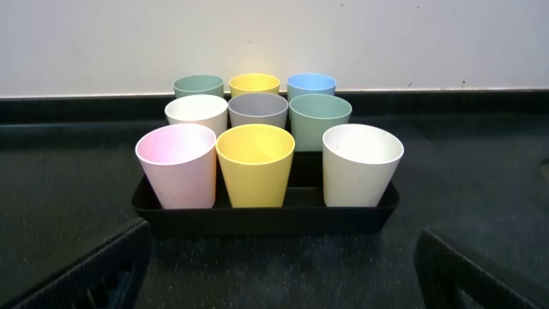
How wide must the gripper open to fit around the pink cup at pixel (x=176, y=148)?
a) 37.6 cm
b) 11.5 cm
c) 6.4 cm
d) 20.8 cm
c
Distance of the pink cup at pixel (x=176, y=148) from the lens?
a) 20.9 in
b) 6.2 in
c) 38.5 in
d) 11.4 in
d
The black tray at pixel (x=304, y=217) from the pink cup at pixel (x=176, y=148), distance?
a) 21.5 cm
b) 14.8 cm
b
